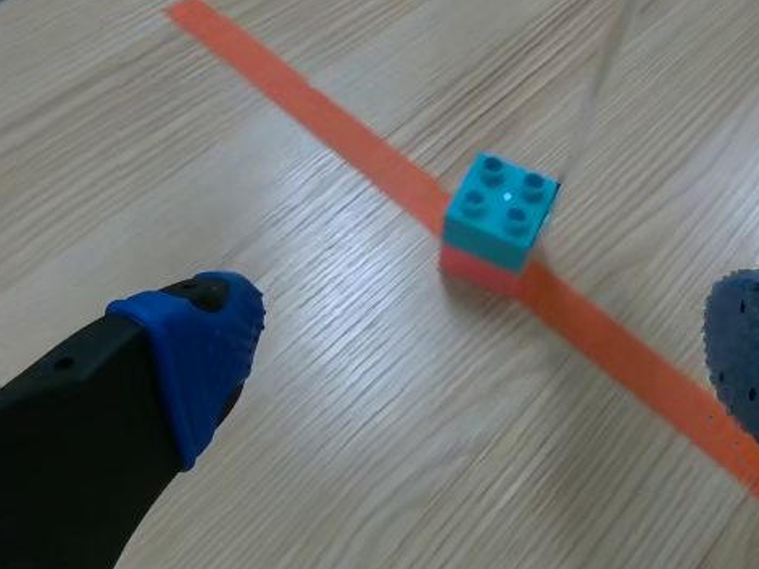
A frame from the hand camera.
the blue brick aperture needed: 3.2cm
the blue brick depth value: 22.4cm
